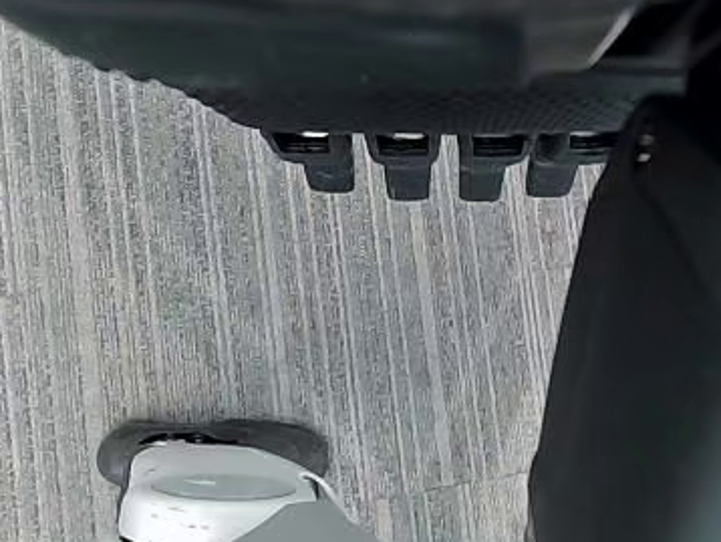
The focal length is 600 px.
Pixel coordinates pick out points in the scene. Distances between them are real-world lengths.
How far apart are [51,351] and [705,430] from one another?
611mm

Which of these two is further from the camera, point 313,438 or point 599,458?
point 313,438

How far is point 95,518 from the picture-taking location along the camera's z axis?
565mm

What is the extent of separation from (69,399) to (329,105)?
1.887ft

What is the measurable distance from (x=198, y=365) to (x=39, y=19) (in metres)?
0.561

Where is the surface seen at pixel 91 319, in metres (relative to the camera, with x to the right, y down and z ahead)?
(-0.241, 0.044, 0.581)

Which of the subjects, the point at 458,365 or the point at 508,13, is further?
the point at 458,365

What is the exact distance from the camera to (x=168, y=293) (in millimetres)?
593

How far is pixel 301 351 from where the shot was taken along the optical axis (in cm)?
60.7

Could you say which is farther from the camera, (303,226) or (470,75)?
(303,226)

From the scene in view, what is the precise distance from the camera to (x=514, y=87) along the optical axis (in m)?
0.060

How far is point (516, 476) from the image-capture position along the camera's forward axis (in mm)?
631

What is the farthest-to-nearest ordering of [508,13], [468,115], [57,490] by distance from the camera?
[57,490] > [468,115] > [508,13]

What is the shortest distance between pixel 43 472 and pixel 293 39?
609mm

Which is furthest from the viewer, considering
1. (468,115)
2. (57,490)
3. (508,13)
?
(57,490)

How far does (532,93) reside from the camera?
6.2 centimetres

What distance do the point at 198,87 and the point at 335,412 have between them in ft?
1.847

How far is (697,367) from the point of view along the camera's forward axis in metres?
0.043

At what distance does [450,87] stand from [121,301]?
57.4cm

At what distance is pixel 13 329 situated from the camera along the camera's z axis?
570mm

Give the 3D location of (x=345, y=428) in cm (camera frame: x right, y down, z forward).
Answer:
(-1.4, 15.8, 60.7)

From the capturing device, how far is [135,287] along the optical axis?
58.9 cm

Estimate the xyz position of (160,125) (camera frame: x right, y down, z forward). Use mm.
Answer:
(-187, -138, 607)
